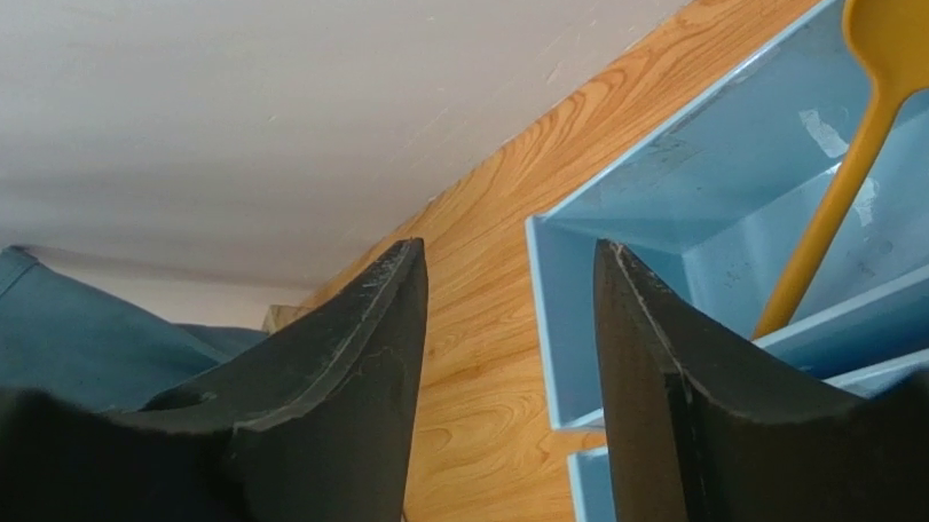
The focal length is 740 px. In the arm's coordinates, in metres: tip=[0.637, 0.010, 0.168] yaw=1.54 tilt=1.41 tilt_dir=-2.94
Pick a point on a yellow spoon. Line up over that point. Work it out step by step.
Yellow spoon: at (887, 58)
Spot straight below the gripper: (776, 315)
Error right in the image ≈ 0.047 m
Error up in the image ≈ 0.051 m
Image right, in the arm's axes = (cos(yaw), sin(yaw)) = (cos(1.54), sin(1.54)) = (0.031, 1.000)
Image up, in the arm's axes = (-sin(yaw), cos(yaw)) = (-1.000, 0.031)
Move = error right × image right + error up × image up = 0.047 × (0.031, 1.000) + 0.051 × (-1.000, 0.031) = (-0.050, 0.049) m
New position = tip + move = (0.637, 0.010) + (-0.050, 0.049) = (0.587, 0.059) m
Length of the move = √((-0.050)² + 0.049²) = 0.070 m
Lined up already (within 0.02 m)? 0.070 ≥ 0.02, so no
